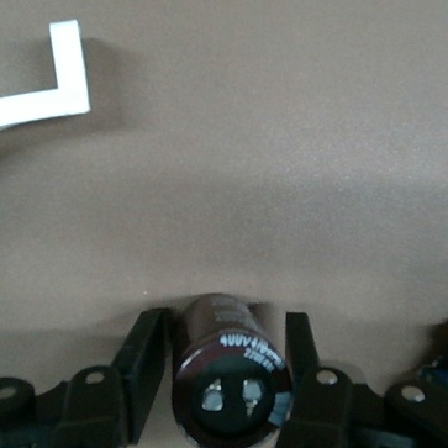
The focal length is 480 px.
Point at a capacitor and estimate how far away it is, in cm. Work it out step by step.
Location: (230, 373)
Edge pixels: (173, 373), (289, 373)
Size in the image = 289 - 173 = 116 px
Physical size ≈ 2.9 cm
Distance from the camera = focal length · physical size / size in the image = 480 · 2.9 / 116 = 12.0 cm
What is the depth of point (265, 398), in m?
0.120
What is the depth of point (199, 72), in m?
0.156
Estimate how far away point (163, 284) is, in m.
0.154
